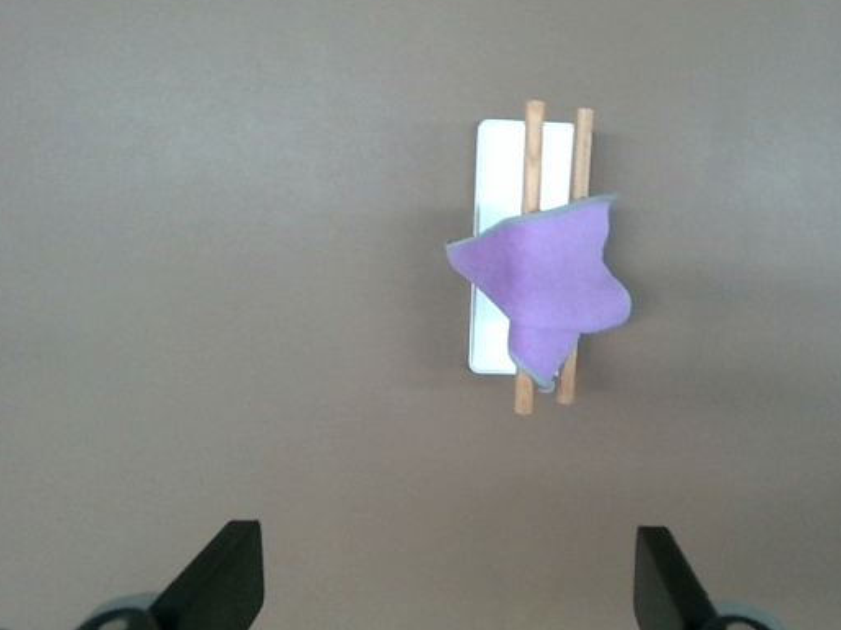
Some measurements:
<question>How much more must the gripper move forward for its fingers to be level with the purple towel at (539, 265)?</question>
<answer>Approximately 32.7 cm.</answer>
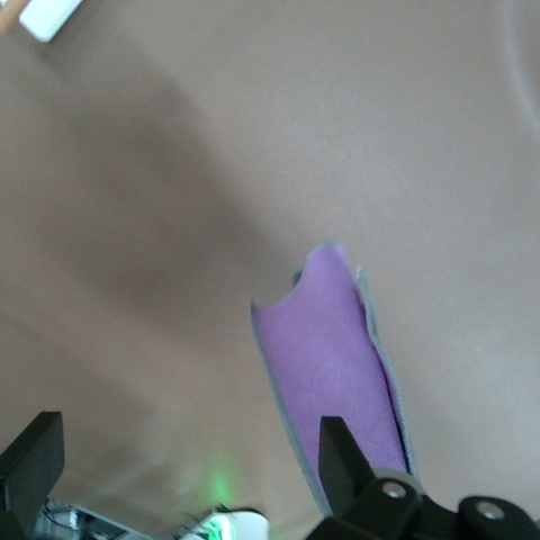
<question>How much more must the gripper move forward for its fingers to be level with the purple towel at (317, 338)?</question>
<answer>Approximately 11.2 cm.</answer>
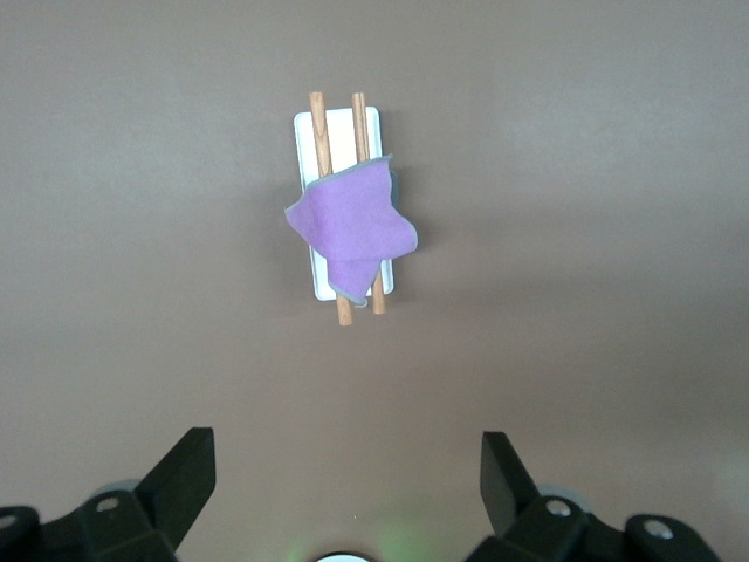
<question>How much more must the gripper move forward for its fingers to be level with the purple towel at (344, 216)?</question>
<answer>Approximately 31.3 cm.</answer>
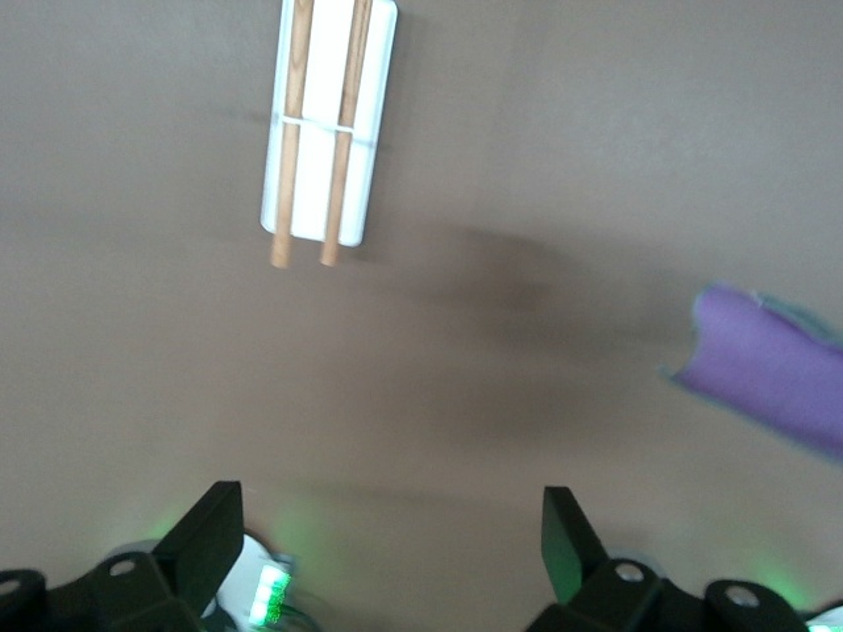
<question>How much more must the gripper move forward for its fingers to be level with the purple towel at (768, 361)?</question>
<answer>Approximately 17.4 cm.</answer>
